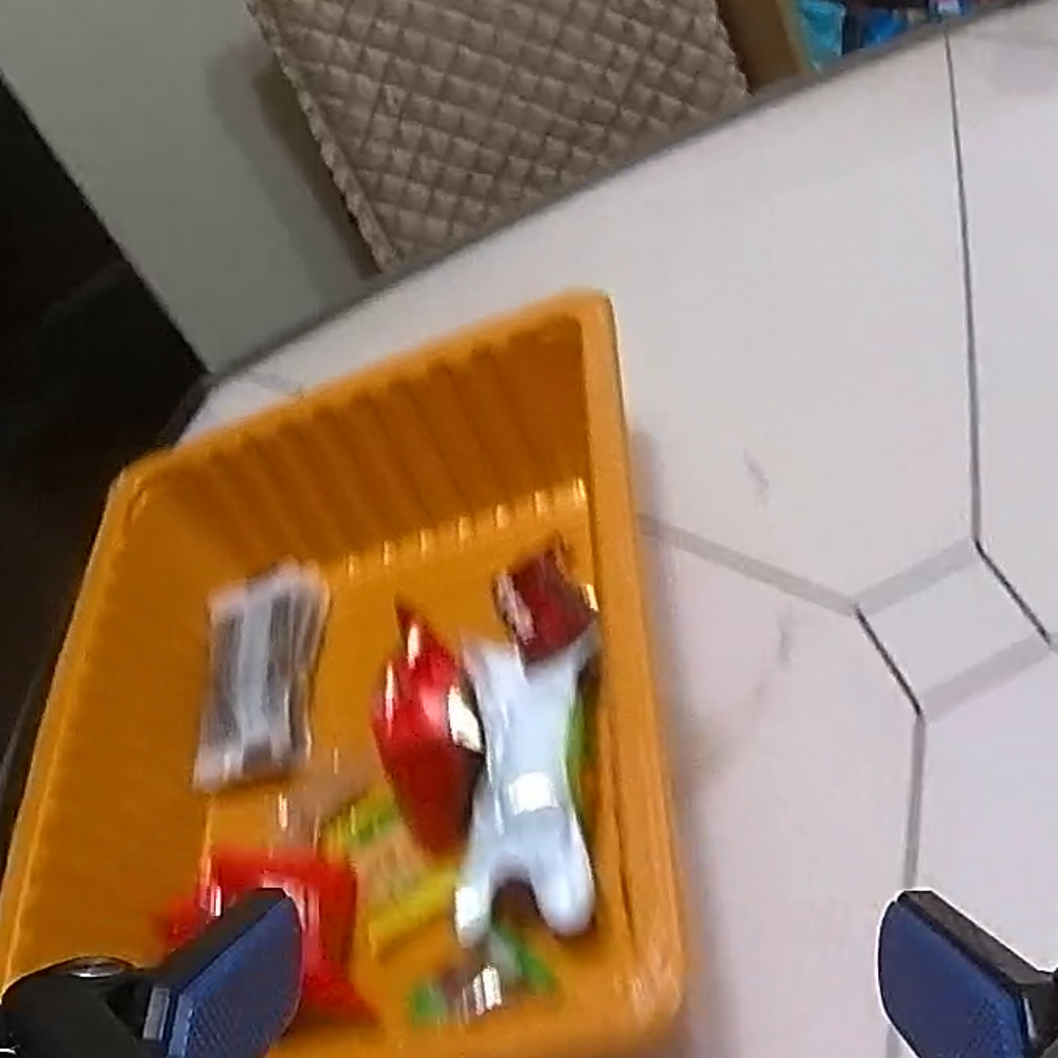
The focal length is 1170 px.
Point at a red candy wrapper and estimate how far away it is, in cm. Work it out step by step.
Position in the image: (424, 722)
Edges: (376, 742), (476, 717)
Apparent span = √((476 - 376)² + (742 - 717)²) = 103 px
Actual span ≈ 3.1 cm
Distance = focal length × actual span / apparent span = 1170 × 3.1 / 103 = 35.2 cm
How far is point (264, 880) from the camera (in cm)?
34.6
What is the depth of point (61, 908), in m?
0.337
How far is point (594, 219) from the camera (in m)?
0.582
